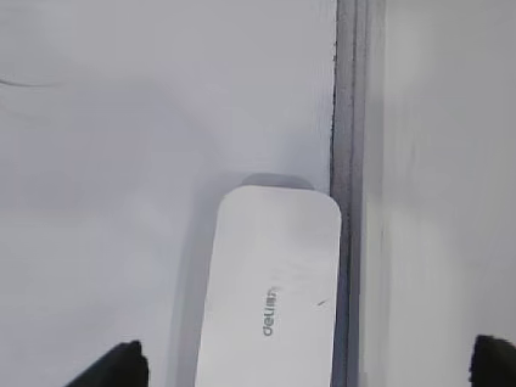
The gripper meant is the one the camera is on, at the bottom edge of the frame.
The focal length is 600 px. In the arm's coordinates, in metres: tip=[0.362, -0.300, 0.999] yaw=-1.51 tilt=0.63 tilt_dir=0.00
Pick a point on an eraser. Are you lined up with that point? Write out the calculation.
Eraser: pixel (265, 324)
Going straight down, the gripper lands at: (286, 377)
Offset right in the image ≈ -0.010 m
Offset up in the image ≈ 0.025 m
Image right, in the arm's axes = (cos(yaw), sin(yaw)) = (cos(-1.51), sin(-1.51)) = (0.061, -0.998)
Image up, in the arm's axes = (-sin(yaw), cos(yaw)) = (0.998, 0.061)
Move = offset right × image right + offset up × image up = -0.010 × (0.061, -0.998) + 0.025 × (0.998, 0.061) = (0.024, 0.012) m
New position = tip + move = (0.362, -0.300) + (0.024, 0.012) = (0.386, -0.288) m
Distance to move = √(0.024² + 0.012²) = 0.027 m
Lined up (within 0.02 m)? 0.027 ≥ 0.02, so no
